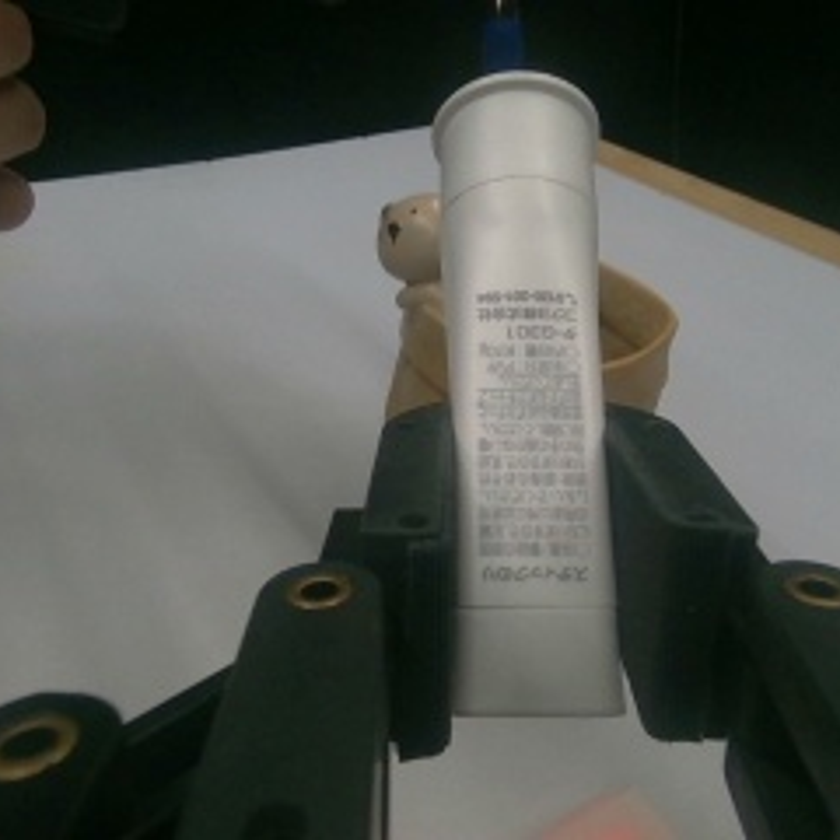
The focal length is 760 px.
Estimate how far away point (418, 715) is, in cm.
7.5
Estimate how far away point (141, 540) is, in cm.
23.8
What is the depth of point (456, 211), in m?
0.095
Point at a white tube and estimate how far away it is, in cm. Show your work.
Position in the image: (519, 120)
Edges: (515, 74), (539, 714)
Size in pixels = sqrt((539 - 515)^2 + (714 - 74)^2) = 640 px
True size: about 7.7 cm
Depth = focal length * true size / size in pixels = 760 * 7.7 / 640 = 9.1 cm
